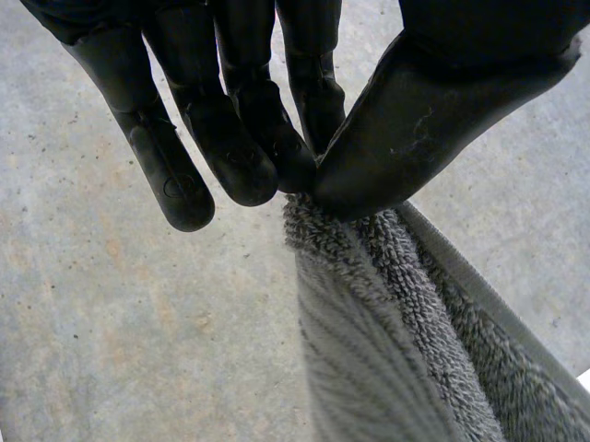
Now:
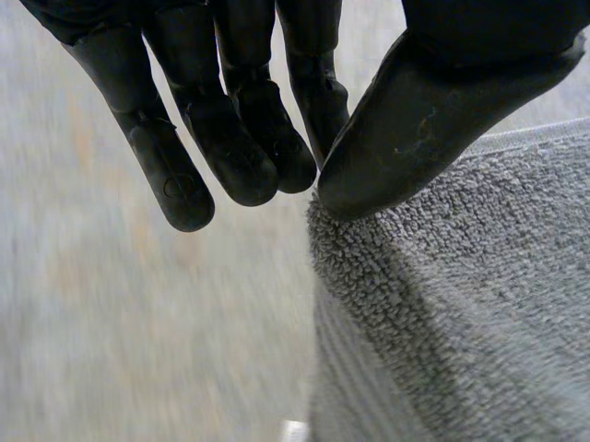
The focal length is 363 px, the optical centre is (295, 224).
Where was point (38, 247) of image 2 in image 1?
[91, 334]
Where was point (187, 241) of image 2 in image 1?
[200, 314]
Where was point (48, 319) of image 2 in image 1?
[104, 388]
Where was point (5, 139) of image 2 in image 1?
[58, 254]
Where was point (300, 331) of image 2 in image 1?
[294, 374]
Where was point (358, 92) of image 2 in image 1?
hidden
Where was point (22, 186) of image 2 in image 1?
[75, 289]
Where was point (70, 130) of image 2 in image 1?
[104, 239]
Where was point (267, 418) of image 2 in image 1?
out of view
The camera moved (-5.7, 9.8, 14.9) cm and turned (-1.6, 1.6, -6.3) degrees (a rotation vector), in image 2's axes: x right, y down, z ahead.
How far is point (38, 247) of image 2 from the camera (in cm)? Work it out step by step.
Match in image 1: (91, 334)
Lens distortion: small
With the camera's turn undone = (91, 334) rotated by (1.6, -1.6, 6.3) degrees = (69, 301)
Parallax in y = 301 - 247 = 54 px
Pixels from centre = 301 - 224 = 77 px
Depth = (focal length * move down - pixels from centre * move ahead) / parallax = (363 * 9.8 - 77 * 14.9) / 54 = (3557.4 - 1147.3) / 54 = 2410.1 / 54 = 44.6 cm
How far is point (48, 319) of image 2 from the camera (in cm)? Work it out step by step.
Match in image 1: (104, 388)
Lens distortion: small
With the camera's turn undone = (104, 388) rotated by (1.6, -1.6, 6.3) degrees = (77, 356)
Parallax in y = 356 - 319 = 37 px
Pixels from centre = 356 - 224 = 132 px
Depth = (focal length * move down - pixels from centre * move ahead) / parallax = (363 * 9.8 - 132 * 14.9) / 37 = (3557.4 - 1966.8) / 37 = 1590.6 / 37 = 43.0 cm
